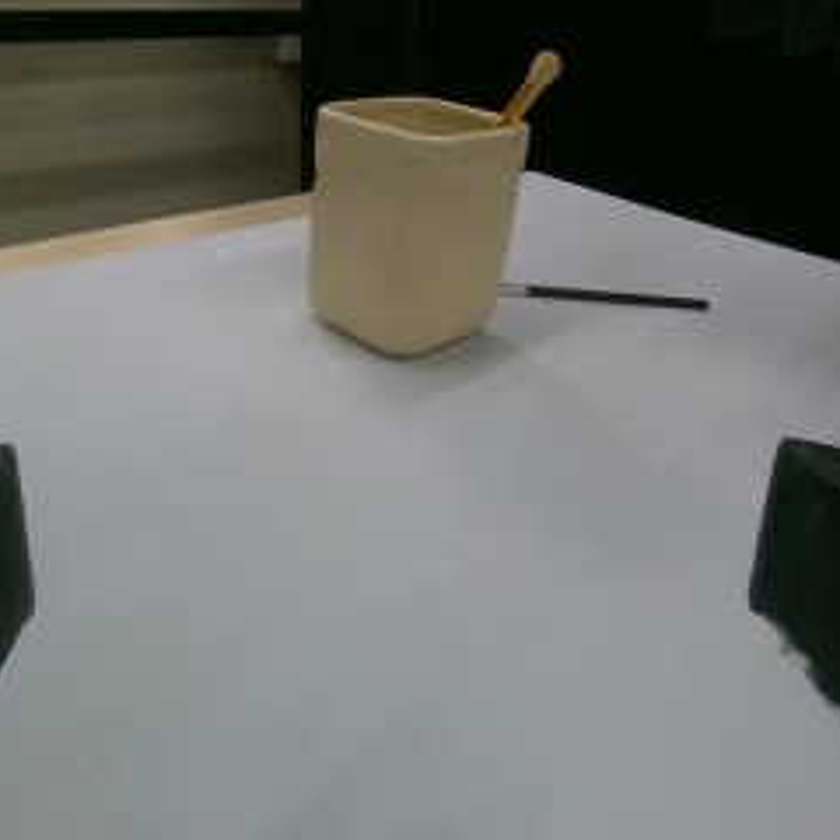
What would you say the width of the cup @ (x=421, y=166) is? 3.8 inches.
